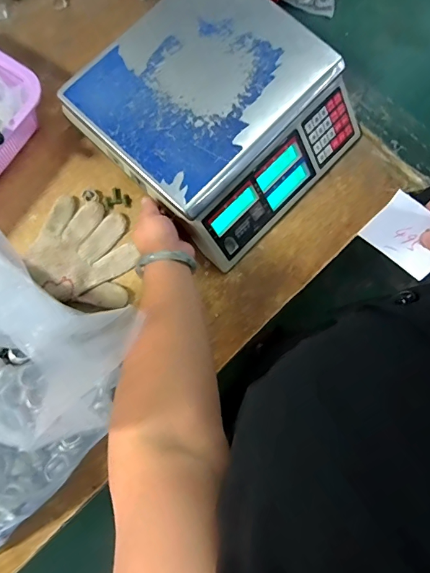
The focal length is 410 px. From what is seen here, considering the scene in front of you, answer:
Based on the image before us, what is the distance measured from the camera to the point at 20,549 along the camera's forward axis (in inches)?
18.10

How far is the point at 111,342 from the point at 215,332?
7.97 inches

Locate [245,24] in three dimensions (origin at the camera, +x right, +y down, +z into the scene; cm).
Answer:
(3.7, -32.3, 49.4)

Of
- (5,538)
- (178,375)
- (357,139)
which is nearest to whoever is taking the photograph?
(178,375)

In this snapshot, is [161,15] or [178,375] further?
[161,15]

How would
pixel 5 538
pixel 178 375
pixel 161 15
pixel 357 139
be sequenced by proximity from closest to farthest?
pixel 178 375 → pixel 5 538 → pixel 161 15 → pixel 357 139

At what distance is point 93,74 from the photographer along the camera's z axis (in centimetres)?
47.9

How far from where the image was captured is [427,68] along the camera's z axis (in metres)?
0.60

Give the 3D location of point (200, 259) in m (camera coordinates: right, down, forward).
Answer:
(-0.020, -0.036, 0.541)

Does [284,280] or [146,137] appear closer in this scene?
[146,137]

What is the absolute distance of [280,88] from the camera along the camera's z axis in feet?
1.58

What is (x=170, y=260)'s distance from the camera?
423 mm

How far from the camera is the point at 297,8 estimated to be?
596 millimetres

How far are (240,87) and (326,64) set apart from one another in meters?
0.11

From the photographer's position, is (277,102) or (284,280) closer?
(277,102)

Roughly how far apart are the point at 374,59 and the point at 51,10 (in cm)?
48.9

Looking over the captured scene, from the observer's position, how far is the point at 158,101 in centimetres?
47.5

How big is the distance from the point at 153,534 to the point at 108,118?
0.43 meters

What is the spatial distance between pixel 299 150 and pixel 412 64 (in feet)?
0.79

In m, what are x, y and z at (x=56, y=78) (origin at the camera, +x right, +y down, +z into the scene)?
(-0.235, -0.307, 0.583)

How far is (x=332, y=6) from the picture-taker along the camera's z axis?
1.959 feet

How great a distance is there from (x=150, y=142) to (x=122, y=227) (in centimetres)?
12.5

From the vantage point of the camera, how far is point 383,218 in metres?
0.37
